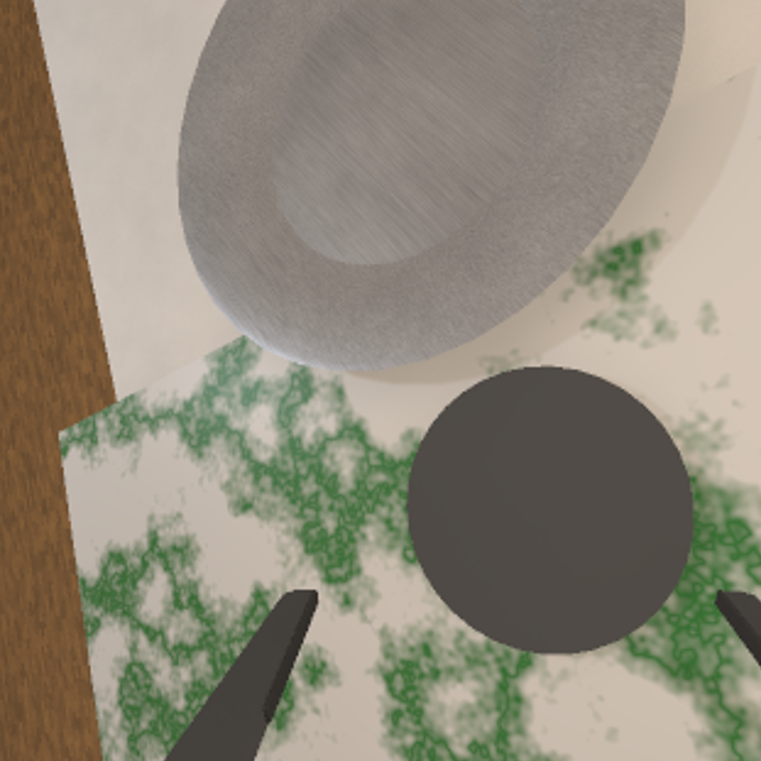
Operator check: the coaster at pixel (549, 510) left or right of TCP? Right.
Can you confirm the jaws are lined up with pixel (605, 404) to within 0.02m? No.
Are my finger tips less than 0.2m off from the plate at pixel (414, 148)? Yes.
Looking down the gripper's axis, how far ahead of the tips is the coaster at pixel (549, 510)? 4.0cm.
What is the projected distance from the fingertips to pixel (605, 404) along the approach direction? 4.9cm.
